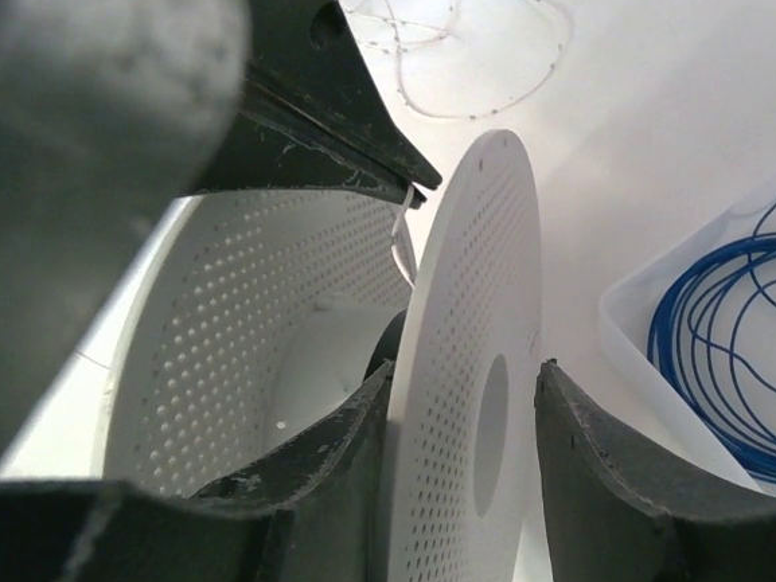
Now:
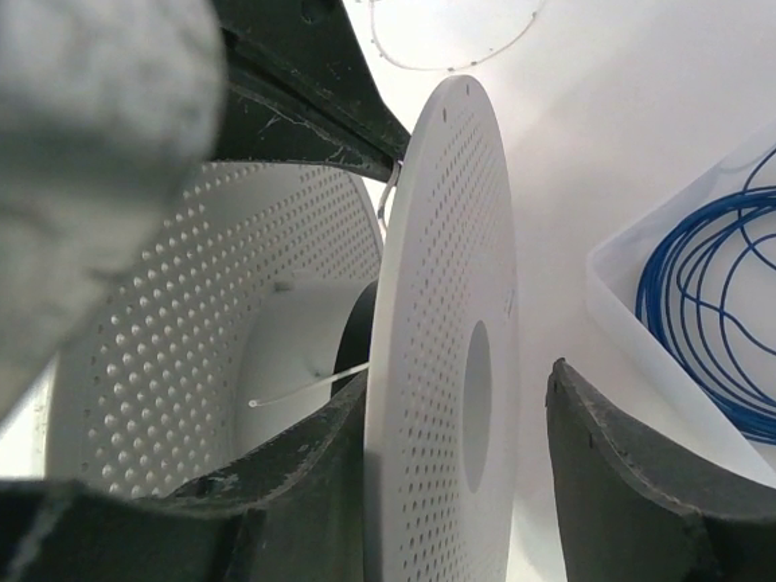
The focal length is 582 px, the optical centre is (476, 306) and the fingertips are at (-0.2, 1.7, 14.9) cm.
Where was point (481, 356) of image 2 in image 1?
[499, 389]
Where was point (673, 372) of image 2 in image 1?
[681, 411]
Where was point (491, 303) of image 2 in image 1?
[513, 338]
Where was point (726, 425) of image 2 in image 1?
[733, 463]
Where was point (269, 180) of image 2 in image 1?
[319, 210]
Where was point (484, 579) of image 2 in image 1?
out of view
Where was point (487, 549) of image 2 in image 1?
[490, 573]
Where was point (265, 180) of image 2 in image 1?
[316, 210]
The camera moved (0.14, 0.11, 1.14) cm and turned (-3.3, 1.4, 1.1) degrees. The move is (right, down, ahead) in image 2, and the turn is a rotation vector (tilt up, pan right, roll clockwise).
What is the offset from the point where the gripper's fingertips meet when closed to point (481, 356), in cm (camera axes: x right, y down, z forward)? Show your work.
In image 1: (499, 389)
Lens distortion: small
Corrected for the turn = (499, 389) rotated by (3.3, -1.4, -1.1) degrees = (486, 355)
Disparity in x = 486 − 481 = 5 px, too small to triangulate
Estimated depth ≈ 15.6 cm
Right of the camera = (x − centre x) × depth ÷ focal length = (481 − 476) × 15.6 ÷ 582 = 0.1 cm
Down from the camera = (y − centre y) × depth ÷ focal length = (356 − 306) × 15.6 ÷ 582 = 1.3 cm
Offset = (right, down, depth) − fingertips = (0.1, 1.3, 15.6) − (-0.2, 1.7, 14.9) = (0.3, -0.4, 0.7) cm
Is that point where the fingertips would close? maybe
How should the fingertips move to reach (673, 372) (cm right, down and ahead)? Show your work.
In image 1: (681, 411)
Lens distortion: small
Corrected for the turn = (681, 411) rotated by (3.3, -1.4, -1.1) degrees = (665, 372)
Disparity in x = 665 − 673 = -8 px, too small to triangulate
Estimated depth ≈ 26.0 cm
Right of the camera = (x − centre x) × depth ÷ focal length = (673 − 476) × 26.0 ÷ 582 = 8.8 cm
Down from the camera = (y − centre y) × depth ÷ focal length = (372 − 306) × 26.0 ÷ 582 = 2.9 cm
Offset = (right, down, depth) − fingertips = (8.8, 2.9, 26.0) − (-0.2, 1.7, 14.9) = (9.0, 1.2, 11.1) cm
Is that point where the fingertips would close? no
